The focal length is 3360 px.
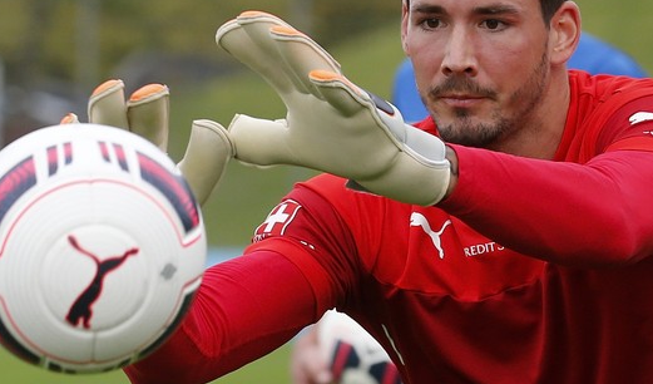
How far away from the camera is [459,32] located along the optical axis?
7.22m

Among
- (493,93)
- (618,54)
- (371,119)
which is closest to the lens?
(371,119)

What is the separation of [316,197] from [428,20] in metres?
0.78

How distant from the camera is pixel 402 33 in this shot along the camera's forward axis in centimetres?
784

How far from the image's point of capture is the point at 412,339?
804 cm

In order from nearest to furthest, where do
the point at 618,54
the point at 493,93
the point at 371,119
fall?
the point at 371,119
the point at 493,93
the point at 618,54

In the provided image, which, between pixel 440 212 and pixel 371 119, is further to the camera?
pixel 440 212

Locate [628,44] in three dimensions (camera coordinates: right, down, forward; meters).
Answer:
(3.50, -1.71, 38.94)

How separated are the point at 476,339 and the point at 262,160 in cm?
157

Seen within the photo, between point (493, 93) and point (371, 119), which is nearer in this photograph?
point (371, 119)

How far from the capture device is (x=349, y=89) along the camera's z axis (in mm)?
5907

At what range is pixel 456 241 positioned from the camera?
25.9 ft

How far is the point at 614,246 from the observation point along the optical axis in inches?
242

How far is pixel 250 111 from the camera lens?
33.9m

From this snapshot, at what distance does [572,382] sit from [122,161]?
1.74 m

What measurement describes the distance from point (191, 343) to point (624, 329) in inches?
42.6

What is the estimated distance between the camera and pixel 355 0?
131 ft

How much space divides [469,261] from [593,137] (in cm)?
46

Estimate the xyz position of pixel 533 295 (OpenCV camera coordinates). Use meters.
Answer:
(0.47, 0.24, 7.65)

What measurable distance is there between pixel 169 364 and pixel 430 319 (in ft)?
3.40

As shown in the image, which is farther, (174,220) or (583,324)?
(583,324)

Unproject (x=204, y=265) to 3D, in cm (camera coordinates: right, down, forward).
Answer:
(-24, 14, 653)

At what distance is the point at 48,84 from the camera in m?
40.5
